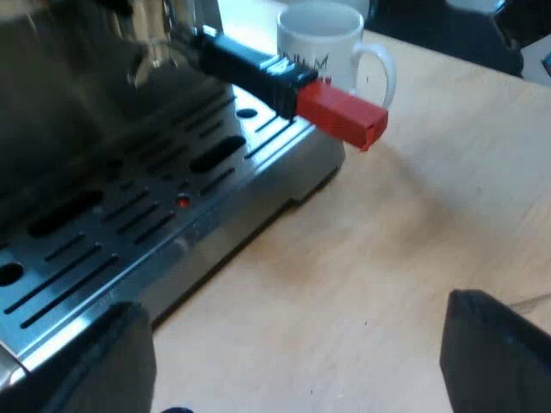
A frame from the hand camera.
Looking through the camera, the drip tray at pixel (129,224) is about 35cm away.
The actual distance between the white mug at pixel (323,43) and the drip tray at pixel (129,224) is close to 24cm.
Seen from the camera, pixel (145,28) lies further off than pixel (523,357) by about 23cm.
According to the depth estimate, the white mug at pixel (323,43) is 46cm from the camera.
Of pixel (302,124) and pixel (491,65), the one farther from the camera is pixel (491,65).
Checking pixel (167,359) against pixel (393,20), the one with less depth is pixel (167,359).
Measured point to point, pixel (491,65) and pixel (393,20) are 22cm apart.
